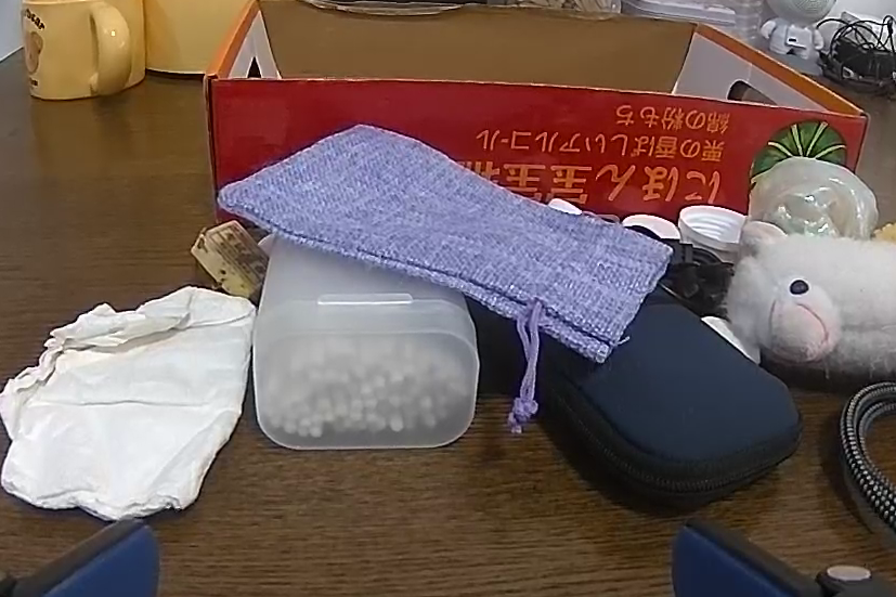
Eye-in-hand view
Q: Suppose the image were accidentally flipped top-to-bottom. On which side of centre would the plush sheep then be, right or left?
A: Right
Q: If the robot grabbed the purple drawstring pouch when it meant to grab the plush sheep, did it err to the left or right?
A: Left
